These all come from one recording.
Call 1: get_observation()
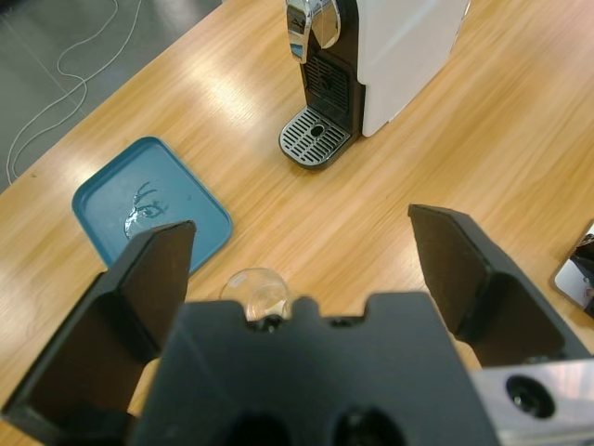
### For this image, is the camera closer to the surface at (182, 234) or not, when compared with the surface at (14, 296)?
Yes.

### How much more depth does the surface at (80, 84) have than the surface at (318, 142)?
51 inches.

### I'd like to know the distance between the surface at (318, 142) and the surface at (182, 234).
12 inches.

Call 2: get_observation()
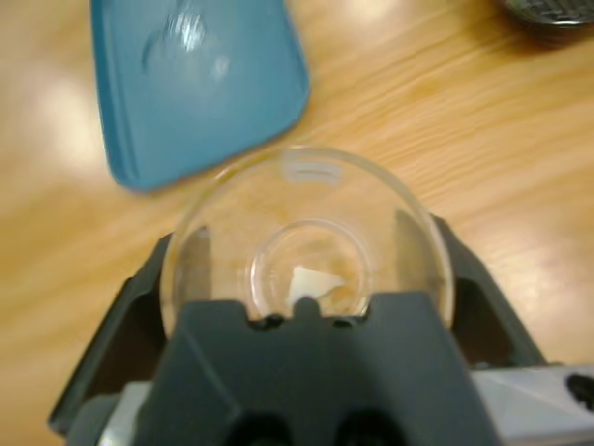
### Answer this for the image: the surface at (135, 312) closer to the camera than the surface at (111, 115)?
Yes.

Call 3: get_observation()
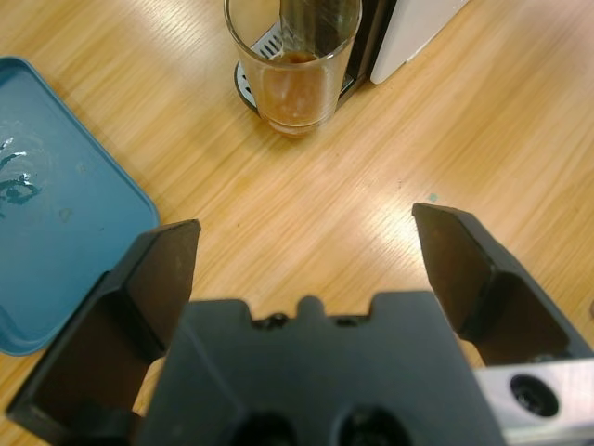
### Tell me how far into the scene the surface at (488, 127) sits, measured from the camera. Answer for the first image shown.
14 inches.

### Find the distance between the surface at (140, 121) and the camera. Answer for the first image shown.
18 inches.

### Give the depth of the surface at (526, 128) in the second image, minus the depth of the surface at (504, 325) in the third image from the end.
3 inches.

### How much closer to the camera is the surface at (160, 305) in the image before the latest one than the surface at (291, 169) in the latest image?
6 inches.

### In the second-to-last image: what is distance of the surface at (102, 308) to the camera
9 inches.

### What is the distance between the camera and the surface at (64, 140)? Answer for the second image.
10 inches.

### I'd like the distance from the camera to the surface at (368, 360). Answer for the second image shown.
2 inches.

